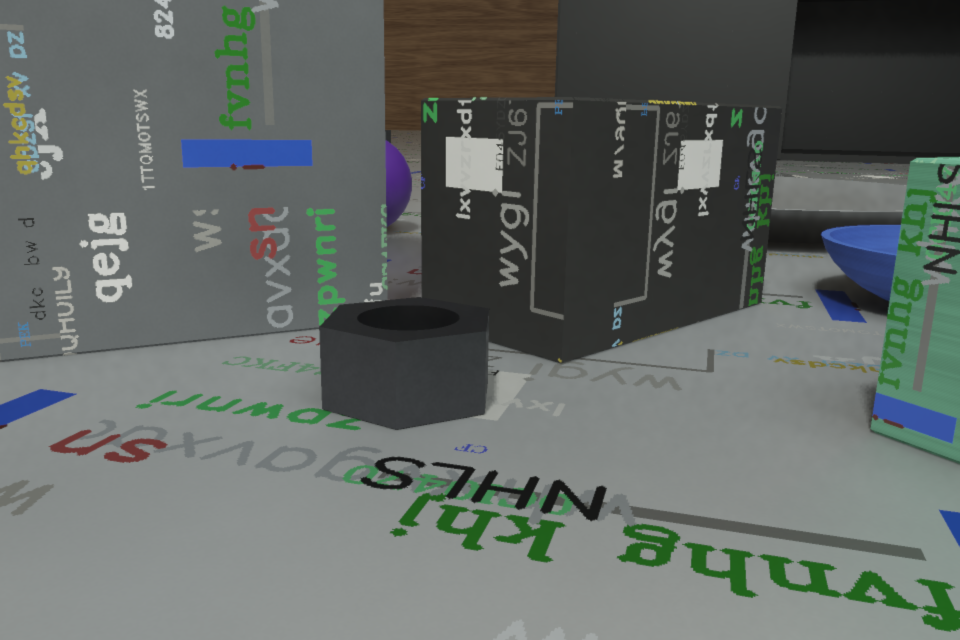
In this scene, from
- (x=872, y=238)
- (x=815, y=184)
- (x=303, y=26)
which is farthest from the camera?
(x=815, y=184)

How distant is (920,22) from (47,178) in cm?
172.6

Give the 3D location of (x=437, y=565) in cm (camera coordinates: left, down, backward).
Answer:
(0.7, 3.8, -12.3)

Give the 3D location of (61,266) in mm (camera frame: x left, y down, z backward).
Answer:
(116, -15, -219)

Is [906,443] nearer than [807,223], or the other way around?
[906,443]

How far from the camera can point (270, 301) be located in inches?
9.74

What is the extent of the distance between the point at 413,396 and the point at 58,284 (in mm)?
115

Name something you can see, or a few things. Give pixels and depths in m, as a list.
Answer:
- box (594, 215): 0.222 m

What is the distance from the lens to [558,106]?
210mm

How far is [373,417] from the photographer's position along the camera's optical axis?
0.178 meters

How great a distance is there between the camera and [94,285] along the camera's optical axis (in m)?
0.224

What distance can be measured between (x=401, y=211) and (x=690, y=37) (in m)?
1.126

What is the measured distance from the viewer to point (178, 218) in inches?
9.04

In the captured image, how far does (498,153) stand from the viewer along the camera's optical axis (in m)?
0.229

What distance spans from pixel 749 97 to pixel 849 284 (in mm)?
1170

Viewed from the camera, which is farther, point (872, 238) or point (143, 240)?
point (872, 238)

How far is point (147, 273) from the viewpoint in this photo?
22.9 cm

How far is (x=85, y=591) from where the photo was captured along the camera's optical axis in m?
0.115
